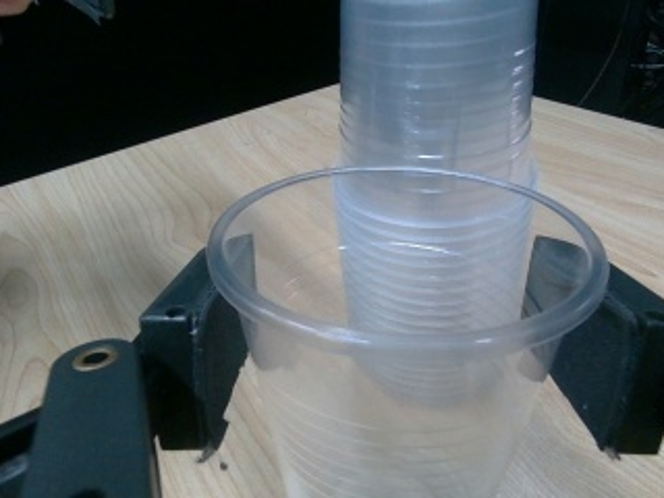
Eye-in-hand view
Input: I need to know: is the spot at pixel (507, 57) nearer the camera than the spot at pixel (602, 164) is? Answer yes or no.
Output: yes
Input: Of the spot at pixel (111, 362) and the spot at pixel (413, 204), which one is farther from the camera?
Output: the spot at pixel (413, 204)
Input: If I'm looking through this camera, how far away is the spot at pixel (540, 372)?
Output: 2.7 inches
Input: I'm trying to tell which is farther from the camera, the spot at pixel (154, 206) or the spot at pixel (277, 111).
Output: the spot at pixel (277, 111)
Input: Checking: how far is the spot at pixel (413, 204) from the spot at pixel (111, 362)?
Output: 3.6 inches
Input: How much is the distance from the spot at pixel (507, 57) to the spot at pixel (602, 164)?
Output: 10.6 inches
